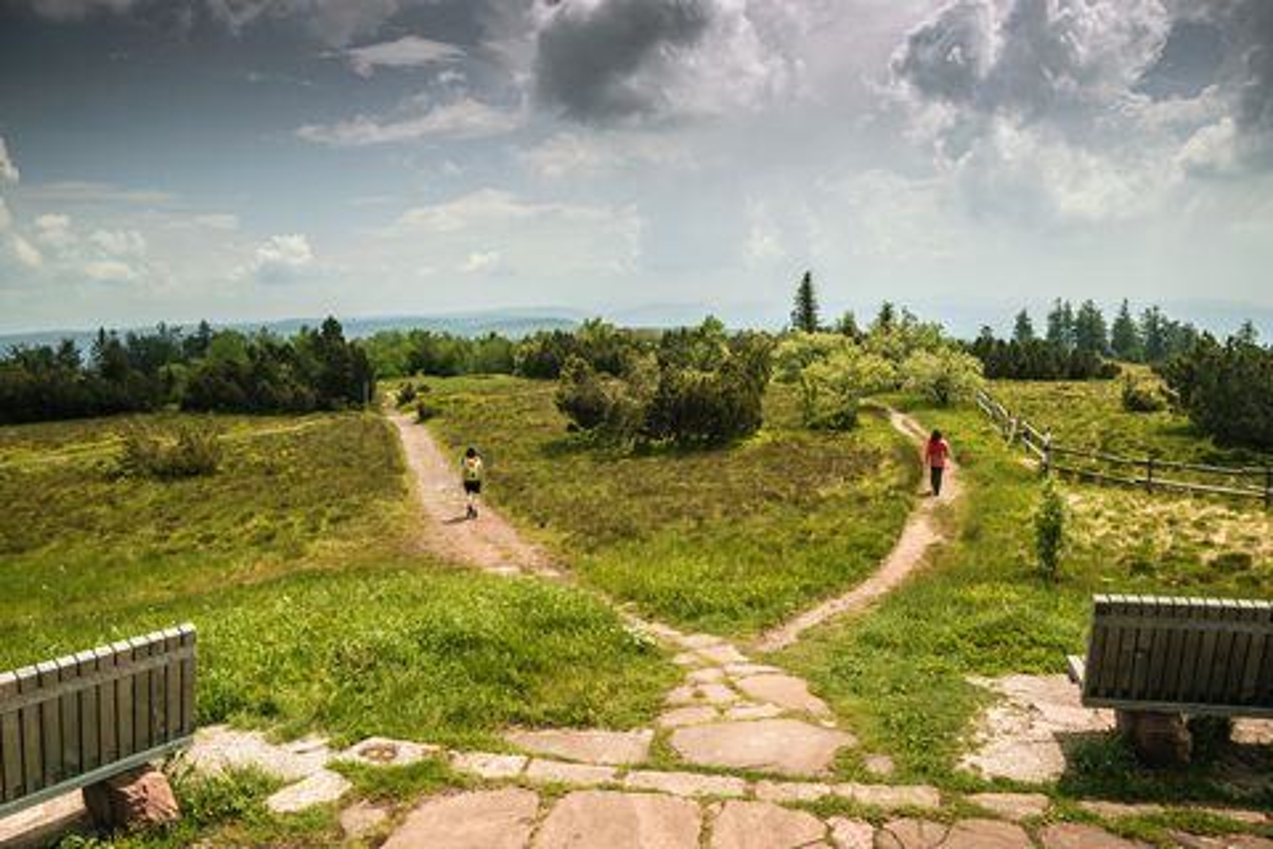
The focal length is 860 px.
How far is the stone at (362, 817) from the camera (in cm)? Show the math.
Edges: (339, 819), (389, 819)
True size ≈ 36.9 cm
Size in pixels = 389 - 339 = 50 px
Depth = focal length · true size / size in pixels = 860 · 36.9 / 50 = 634.7 cm
